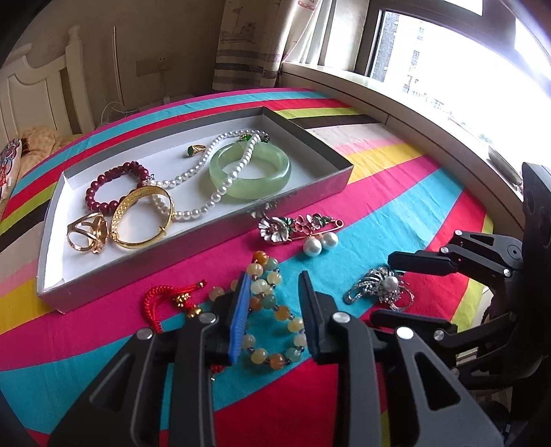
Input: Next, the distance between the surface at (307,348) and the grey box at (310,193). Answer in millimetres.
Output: About 121 mm apart.
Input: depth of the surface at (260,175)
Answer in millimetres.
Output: I'd say 207 mm.
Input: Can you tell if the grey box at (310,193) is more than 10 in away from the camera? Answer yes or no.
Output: no
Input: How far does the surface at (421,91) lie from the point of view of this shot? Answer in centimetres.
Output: Somewhere near 61.2 cm.
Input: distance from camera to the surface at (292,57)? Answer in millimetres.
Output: Approximately 554 mm.
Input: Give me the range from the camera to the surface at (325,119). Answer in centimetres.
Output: Estimated at 35.2 cm.
